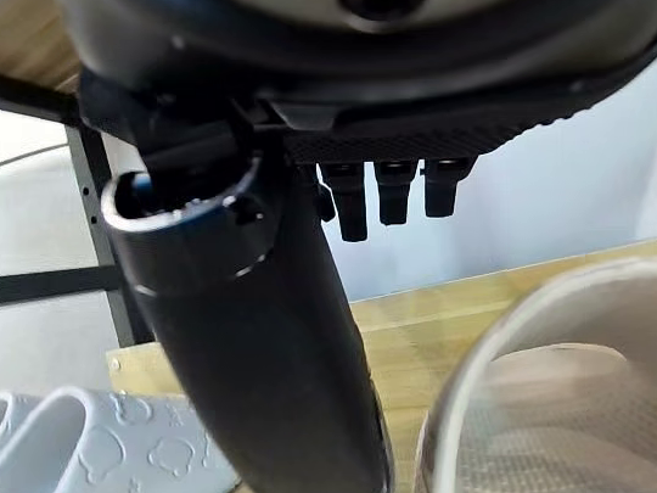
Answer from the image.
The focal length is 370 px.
<question>what is the distance from camera to the point at (84, 398) minus the distance to the point at (288, 113)</question>
<answer>~0.125 metres</answer>
<question>What distance separates the point at (201, 404) from the point at (276, 306)?</question>
<answer>~0.024 metres</answer>
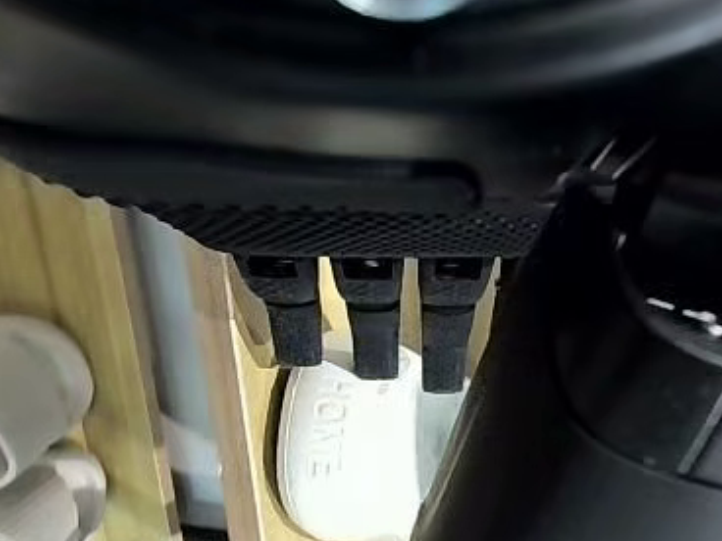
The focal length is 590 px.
<question>What distance separates the point at (309, 212) from the point at (79, 93)?</question>
<answer>~0.031 metres</answer>
